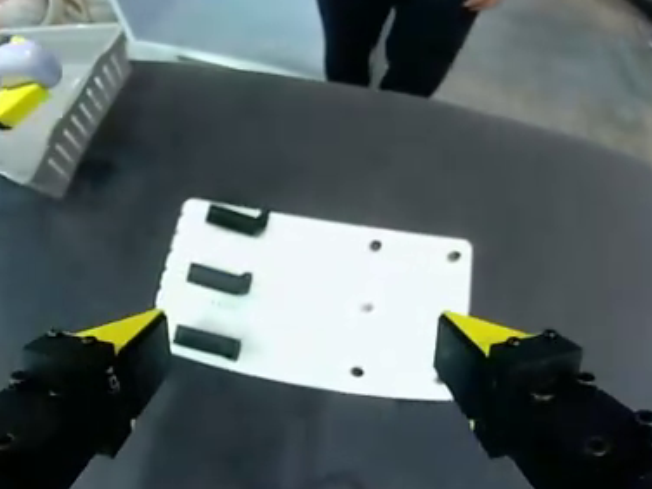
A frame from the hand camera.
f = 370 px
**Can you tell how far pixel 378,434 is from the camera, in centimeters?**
approx. 30.3 cm

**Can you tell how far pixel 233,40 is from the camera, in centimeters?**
approx. 129.5 cm

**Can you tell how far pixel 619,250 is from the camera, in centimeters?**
approx. 34.5 cm

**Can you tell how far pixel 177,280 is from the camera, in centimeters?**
approx. 33.8 cm

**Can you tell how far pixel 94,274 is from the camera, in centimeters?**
approx. 33.9 cm

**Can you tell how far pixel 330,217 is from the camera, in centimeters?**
approx. 36.3 cm

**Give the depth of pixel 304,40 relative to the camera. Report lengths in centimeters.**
approx. 128.5 cm

